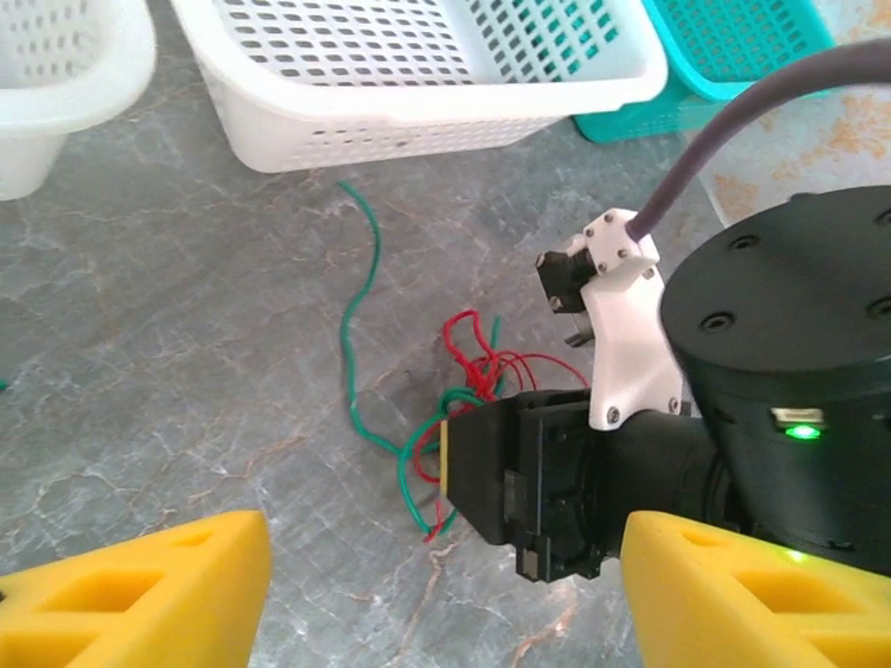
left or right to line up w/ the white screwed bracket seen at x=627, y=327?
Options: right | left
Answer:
right
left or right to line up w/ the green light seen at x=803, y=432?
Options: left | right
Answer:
right
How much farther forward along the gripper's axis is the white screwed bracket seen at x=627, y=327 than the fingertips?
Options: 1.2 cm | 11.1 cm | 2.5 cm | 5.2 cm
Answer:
11.1 cm
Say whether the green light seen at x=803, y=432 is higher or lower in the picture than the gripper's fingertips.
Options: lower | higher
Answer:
higher
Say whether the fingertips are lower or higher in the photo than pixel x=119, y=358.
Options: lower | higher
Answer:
lower
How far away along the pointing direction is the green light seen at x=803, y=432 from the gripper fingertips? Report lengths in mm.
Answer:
11 mm
